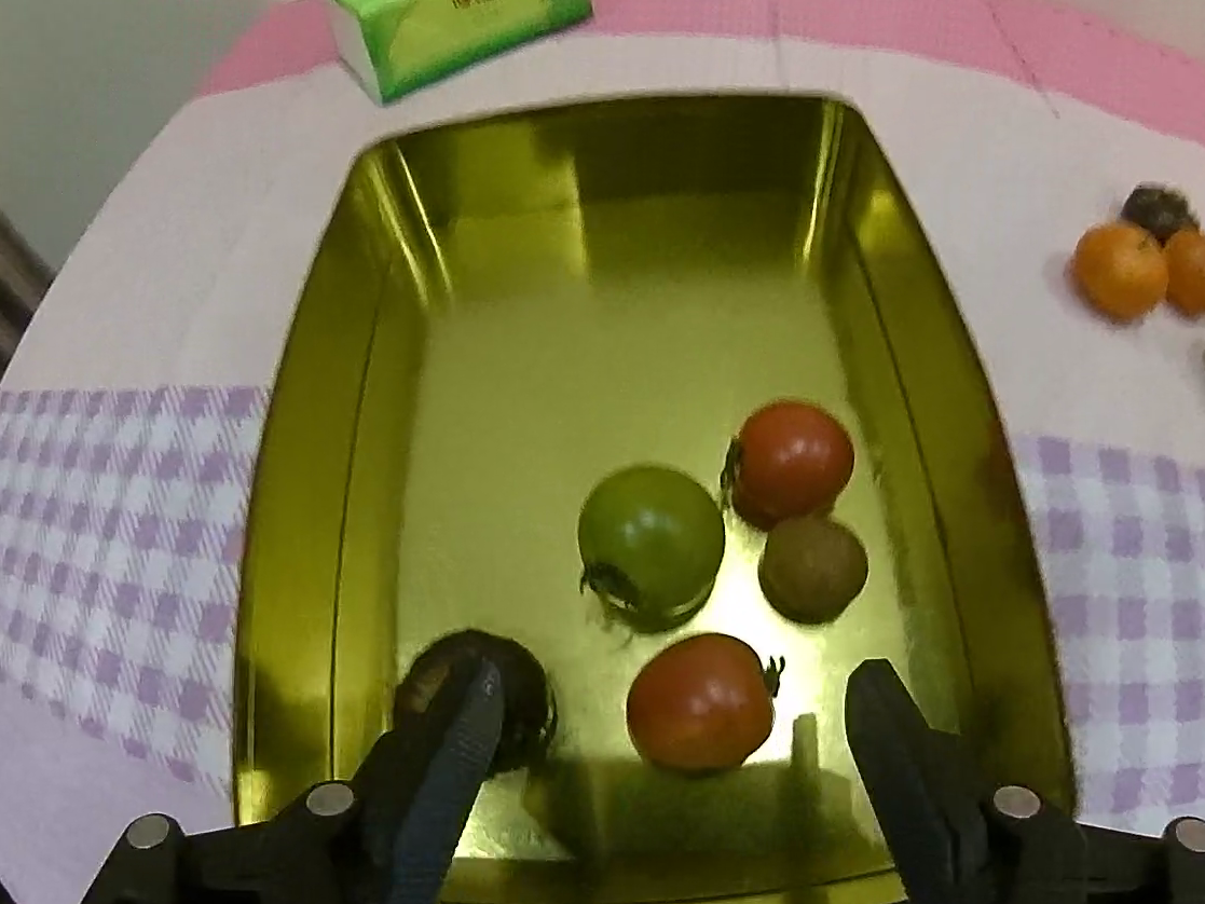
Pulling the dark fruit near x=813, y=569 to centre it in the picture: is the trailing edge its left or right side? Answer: right
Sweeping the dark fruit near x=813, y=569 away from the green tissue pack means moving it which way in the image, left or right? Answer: right
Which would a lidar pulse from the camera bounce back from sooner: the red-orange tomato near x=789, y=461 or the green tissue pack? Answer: the red-orange tomato
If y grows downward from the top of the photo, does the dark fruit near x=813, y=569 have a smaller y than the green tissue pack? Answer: no
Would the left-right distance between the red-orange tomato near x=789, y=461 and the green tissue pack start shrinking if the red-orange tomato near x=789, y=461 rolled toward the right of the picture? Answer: no
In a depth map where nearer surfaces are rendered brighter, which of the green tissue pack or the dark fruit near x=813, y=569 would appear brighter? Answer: the dark fruit
